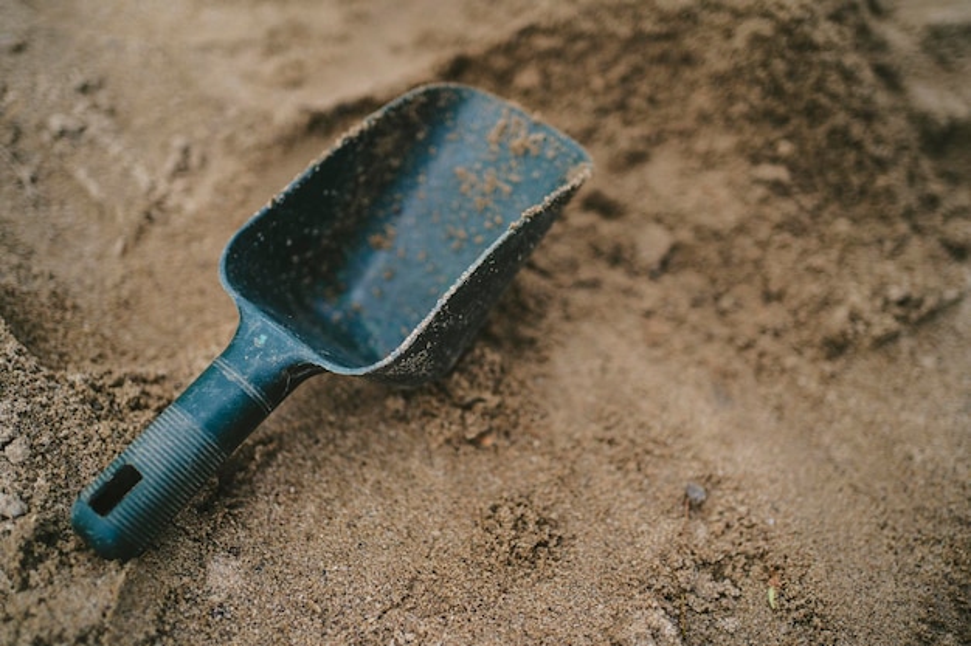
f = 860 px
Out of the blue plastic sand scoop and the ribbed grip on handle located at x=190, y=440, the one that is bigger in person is the blue plastic sand scoop.
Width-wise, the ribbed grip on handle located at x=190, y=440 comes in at 30 millimetres.
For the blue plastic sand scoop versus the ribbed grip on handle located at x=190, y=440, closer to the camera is the ribbed grip on handle.
